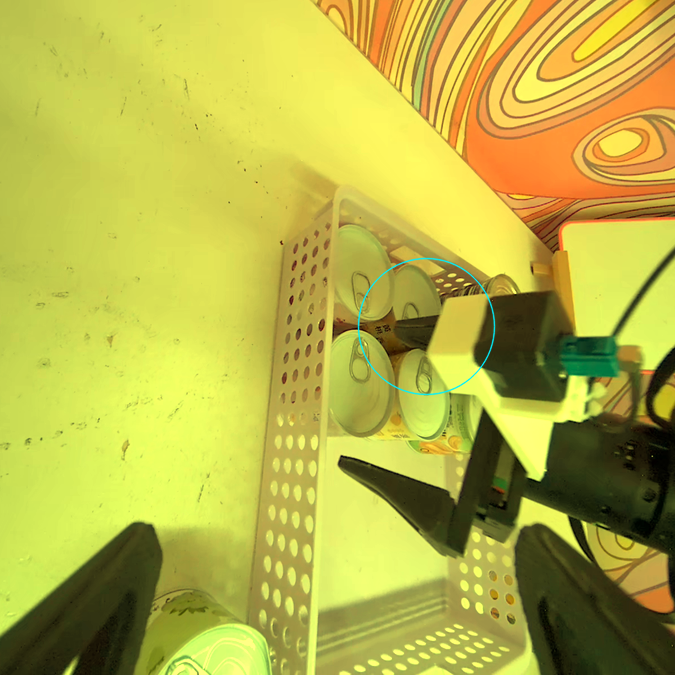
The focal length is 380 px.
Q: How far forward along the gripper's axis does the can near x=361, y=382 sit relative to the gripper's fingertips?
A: 175 millimeters.
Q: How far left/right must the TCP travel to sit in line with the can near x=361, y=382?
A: Right by 19 millimeters.
